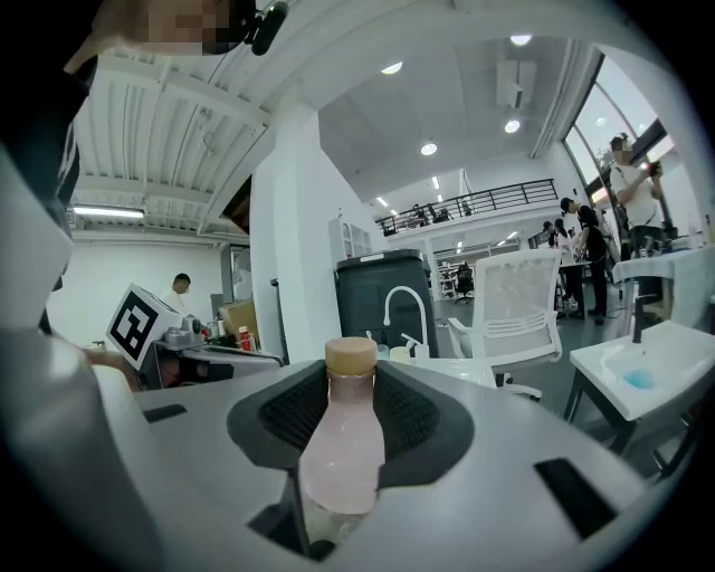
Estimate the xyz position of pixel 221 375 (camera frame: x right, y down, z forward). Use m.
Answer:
(-0.135, 0.097, 0.130)

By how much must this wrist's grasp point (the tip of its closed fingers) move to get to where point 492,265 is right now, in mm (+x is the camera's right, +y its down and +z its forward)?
(552, -113, 458)

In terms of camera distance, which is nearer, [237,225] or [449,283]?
[237,225]

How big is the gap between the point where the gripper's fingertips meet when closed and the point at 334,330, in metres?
0.839

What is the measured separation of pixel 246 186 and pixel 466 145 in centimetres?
589.3

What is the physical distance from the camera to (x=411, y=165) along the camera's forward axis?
4732mm

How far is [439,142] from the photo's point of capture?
3804mm

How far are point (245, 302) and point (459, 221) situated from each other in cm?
576.6

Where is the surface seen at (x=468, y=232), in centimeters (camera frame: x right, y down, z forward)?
(365.1, -153.1, 475.0)

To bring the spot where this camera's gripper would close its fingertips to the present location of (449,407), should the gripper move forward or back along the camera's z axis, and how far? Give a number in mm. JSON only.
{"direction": "back", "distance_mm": 59}

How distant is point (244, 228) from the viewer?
270.1cm

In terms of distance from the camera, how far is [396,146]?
4072mm

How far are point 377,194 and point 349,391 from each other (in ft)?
21.169

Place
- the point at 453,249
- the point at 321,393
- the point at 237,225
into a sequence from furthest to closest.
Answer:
the point at 453,249 → the point at 237,225 → the point at 321,393

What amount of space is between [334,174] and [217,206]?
2.087m

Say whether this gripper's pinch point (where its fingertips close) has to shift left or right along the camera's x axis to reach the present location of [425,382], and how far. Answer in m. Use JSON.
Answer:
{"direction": "right", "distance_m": 0.038}

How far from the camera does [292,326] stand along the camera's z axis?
824mm

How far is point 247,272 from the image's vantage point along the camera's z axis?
7.267 feet

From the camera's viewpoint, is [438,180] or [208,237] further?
[438,180]

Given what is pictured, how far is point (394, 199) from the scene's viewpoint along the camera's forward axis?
597.3cm

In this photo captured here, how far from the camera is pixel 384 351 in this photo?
2.291ft

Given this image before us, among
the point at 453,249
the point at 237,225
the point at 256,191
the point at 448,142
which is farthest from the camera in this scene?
the point at 453,249

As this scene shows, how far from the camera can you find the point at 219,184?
1.663m

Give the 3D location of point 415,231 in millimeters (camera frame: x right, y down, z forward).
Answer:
(2121, -1736, 5719)

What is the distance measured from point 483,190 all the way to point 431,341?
19.118 feet

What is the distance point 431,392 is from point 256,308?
5.790 feet

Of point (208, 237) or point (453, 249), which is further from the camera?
point (453, 249)
